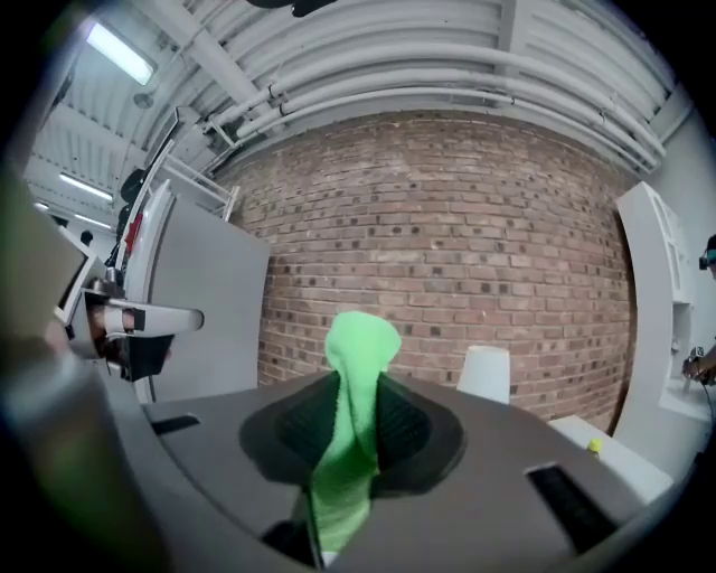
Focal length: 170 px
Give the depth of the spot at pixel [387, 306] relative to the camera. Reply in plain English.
The distance from the camera to the spot at pixel [387, 306] is 67 cm.
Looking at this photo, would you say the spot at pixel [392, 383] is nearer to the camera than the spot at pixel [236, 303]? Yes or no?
yes
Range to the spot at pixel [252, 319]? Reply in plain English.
Looking through the camera, the spot at pixel [252, 319] is about 70 cm away.
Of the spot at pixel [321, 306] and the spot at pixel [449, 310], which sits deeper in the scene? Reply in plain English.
In terms of distance to the camera, between the spot at pixel [321, 306] and the spot at pixel [449, 310] the larger belongs to the spot at pixel [321, 306].
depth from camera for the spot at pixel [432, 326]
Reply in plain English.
The distance between the lens and the spot at pixel [432, 326] is 61 cm.
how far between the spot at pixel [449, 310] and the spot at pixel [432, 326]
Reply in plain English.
A straight line from the spot at pixel [449, 310] to the spot at pixel [432, 326] would be 9 cm long.
